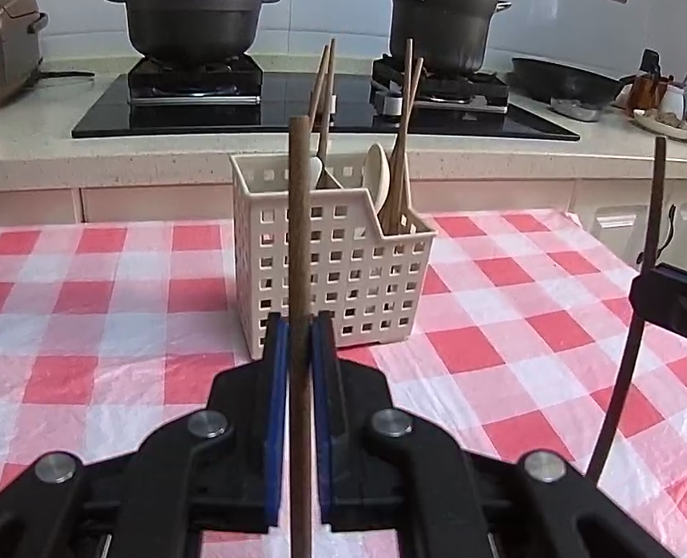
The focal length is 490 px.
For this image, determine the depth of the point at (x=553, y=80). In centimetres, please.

103 centimetres

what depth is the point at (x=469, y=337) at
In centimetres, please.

45 centimetres

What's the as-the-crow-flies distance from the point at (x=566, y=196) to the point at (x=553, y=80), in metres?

0.45 metres

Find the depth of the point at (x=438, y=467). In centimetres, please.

7 centimetres

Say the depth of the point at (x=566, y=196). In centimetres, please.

75 centimetres

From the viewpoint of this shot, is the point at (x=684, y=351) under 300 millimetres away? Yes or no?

no

